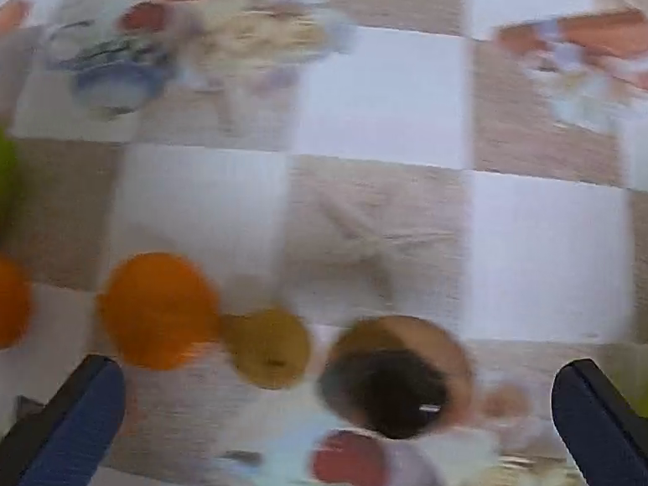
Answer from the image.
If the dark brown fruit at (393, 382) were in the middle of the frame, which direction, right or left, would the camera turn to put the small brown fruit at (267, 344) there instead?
left
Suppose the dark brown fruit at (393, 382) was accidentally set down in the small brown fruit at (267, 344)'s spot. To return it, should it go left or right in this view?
right
